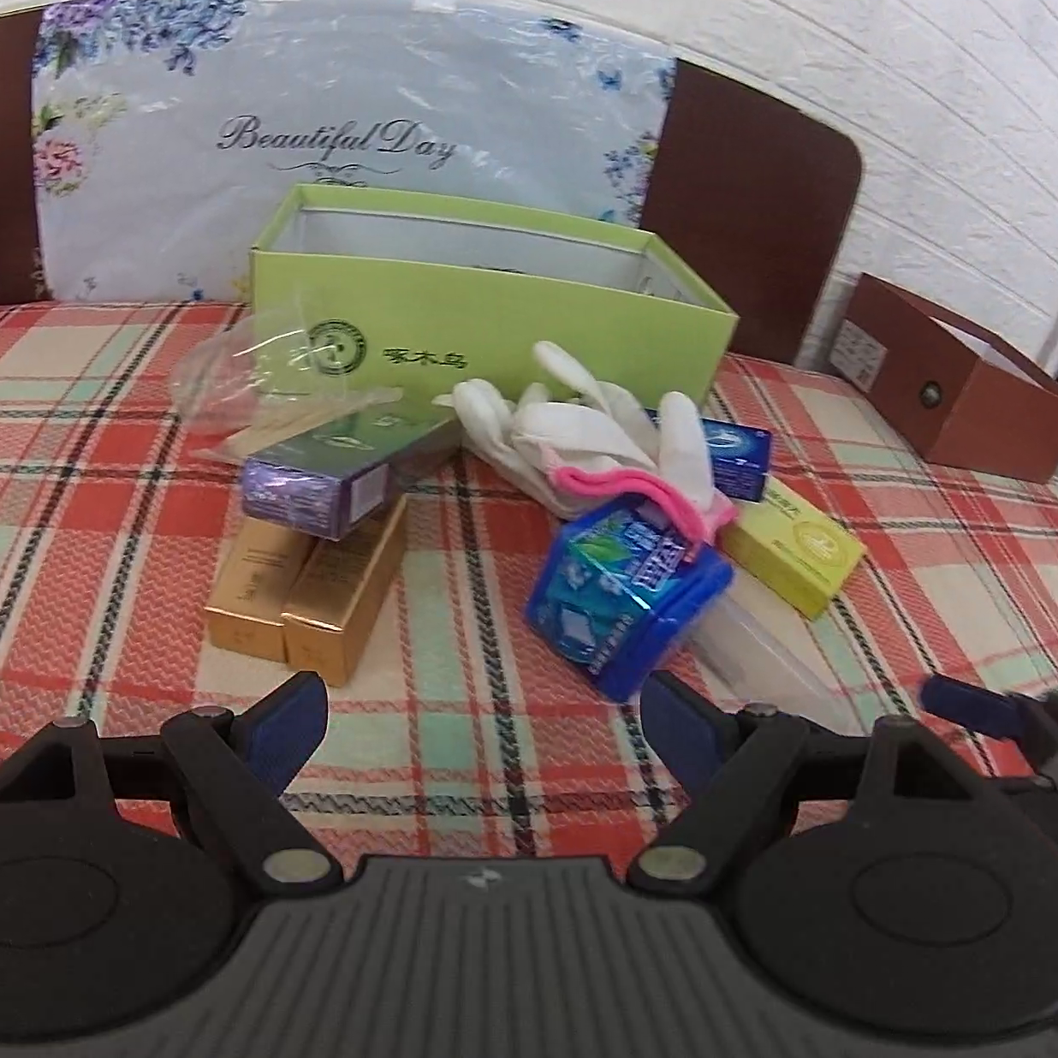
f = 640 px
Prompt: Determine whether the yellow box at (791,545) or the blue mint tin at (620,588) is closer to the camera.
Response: The blue mint tin is nearer the lens.

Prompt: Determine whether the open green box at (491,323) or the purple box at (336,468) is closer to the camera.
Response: The purple box is nearer the lens.

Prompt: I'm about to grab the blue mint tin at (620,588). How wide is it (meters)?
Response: About 0.060 meters, judging by the image.

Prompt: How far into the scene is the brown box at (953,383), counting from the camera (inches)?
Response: Depth: 16.7 inches.

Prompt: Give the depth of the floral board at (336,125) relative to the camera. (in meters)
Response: That's 0.381 meters.

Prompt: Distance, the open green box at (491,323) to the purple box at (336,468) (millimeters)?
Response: approx 162 millimeters

